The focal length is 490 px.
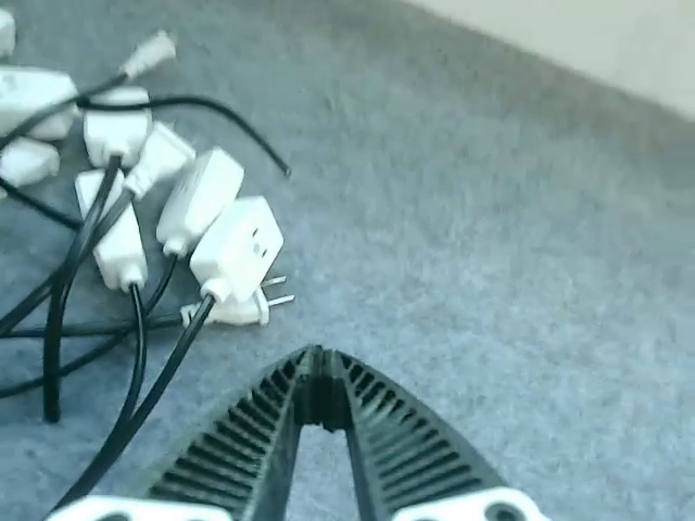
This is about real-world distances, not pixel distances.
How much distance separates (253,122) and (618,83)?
35.9 centimetres

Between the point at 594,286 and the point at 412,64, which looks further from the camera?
the point at 412,64

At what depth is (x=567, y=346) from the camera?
28.6 centimetres

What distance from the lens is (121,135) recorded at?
24.4cm

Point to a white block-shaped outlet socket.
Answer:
[240, 248]

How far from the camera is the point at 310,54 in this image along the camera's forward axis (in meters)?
0.33

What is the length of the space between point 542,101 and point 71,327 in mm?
365

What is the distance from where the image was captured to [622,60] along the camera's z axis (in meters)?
0.44

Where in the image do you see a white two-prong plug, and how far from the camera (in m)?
[248, 309], 0.226 m

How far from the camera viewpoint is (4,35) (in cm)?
24.8

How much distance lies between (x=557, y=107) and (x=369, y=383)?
0.36 metres

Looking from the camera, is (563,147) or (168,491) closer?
(168,491)

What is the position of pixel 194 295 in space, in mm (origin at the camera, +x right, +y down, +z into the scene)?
(-77, 16, 231)

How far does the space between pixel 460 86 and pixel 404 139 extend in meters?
0.08

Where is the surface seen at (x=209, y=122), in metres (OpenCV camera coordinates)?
(-0.083, -0.078, 0.274)

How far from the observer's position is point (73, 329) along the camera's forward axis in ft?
0.65

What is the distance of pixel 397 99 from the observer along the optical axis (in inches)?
13.22

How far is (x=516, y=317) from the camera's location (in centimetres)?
28.4

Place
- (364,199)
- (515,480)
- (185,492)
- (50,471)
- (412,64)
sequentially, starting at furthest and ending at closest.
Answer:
(412,64) → (364,199) → (515,480) → (50,471) → (185,492)
